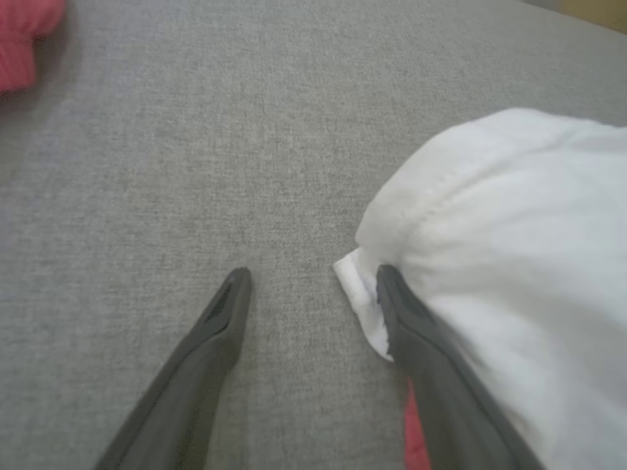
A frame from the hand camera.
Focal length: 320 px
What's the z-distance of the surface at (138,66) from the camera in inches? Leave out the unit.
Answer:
5.1
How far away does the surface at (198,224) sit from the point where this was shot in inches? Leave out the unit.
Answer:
4.1
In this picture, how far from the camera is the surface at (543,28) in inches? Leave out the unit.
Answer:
9.5
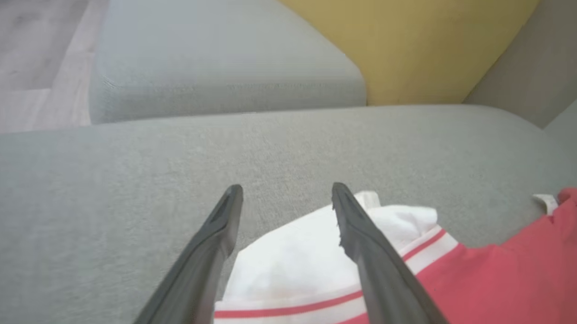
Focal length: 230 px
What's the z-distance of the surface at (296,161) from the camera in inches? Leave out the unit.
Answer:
8.5
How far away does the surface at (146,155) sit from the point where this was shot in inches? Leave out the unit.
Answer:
7.6
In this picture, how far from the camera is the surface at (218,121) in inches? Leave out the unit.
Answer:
9.7
